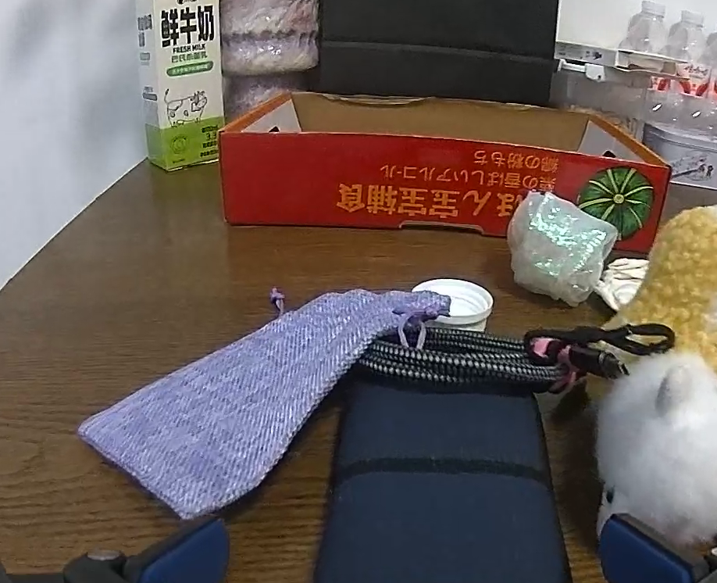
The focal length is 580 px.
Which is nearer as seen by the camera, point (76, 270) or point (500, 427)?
point (500, 427)

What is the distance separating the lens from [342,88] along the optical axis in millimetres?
608

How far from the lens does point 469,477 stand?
165 millimetres

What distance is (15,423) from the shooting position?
226 mm

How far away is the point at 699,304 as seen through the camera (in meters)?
0.177

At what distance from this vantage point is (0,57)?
67.1 centimetres

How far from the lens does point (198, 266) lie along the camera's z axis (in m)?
0.366

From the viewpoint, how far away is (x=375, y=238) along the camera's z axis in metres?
0.401

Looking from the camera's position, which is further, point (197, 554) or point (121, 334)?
point (121, 334)

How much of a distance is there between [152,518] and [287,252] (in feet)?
0.738

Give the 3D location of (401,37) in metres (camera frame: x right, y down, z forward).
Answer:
(0.040, -0.275, 0.586)

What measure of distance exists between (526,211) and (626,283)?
0.078 meters

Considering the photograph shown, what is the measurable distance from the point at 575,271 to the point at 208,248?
0.239m

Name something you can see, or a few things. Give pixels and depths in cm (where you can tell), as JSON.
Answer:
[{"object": "iridescent pouch", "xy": [560, 238], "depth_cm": 29.5}, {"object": "open red cardboard box", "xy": [441, 184], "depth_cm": 39.4}, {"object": "navy zip case", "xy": [441, 503], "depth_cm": 15.7}, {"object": "milk carton", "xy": [181, 65], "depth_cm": 54.5}, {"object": "black cord", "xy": [465, 355]}, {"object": "lilac knit pouch", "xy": [255, 387], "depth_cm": 22.1}]

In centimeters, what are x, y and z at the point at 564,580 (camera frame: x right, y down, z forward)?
(5.5, 7.7, 13.6)

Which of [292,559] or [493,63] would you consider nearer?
[292,559]

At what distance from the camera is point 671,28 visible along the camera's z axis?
2.145 ft

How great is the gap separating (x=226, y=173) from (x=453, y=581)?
338 millimetres
